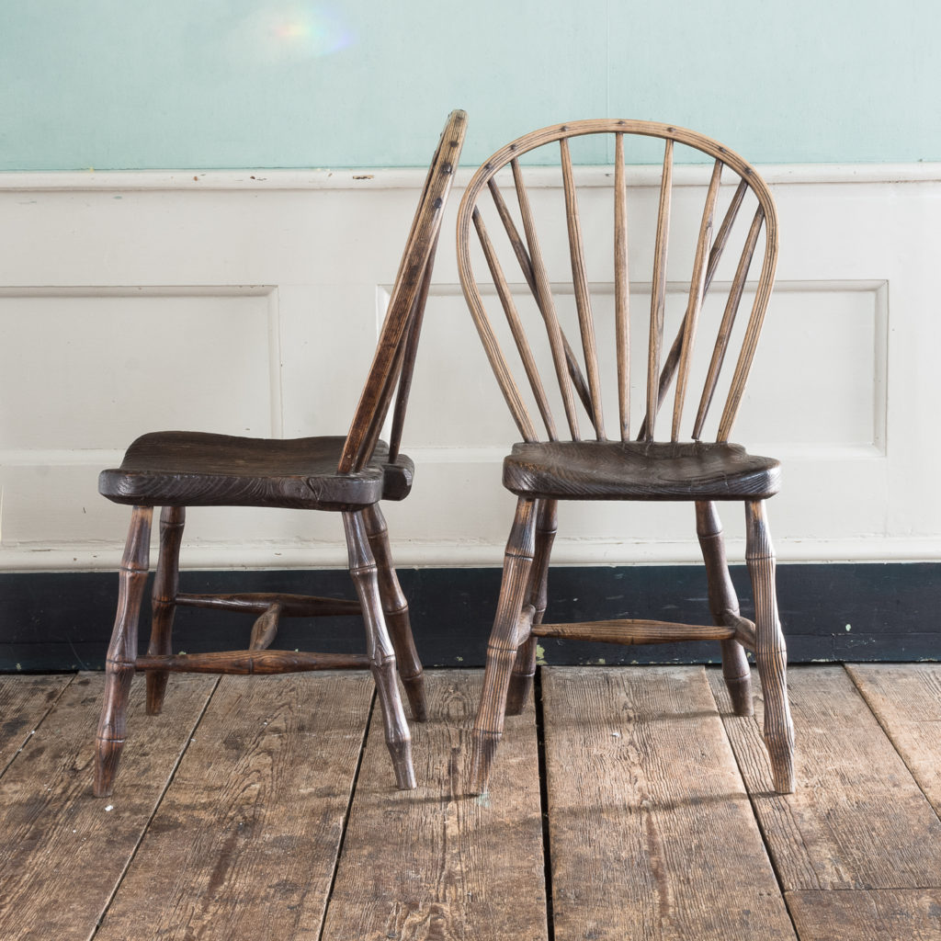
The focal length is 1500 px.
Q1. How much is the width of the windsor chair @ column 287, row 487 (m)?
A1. 0.416 metres

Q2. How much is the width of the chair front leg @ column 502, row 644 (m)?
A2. 0.038 metres

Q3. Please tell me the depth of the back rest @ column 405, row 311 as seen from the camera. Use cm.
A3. 189.0 centimetres

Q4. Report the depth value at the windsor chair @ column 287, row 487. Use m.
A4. 1.939 metres

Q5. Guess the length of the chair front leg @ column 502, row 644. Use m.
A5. 0.396 metres

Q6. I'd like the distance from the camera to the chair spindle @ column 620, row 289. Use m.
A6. 2.224 metres

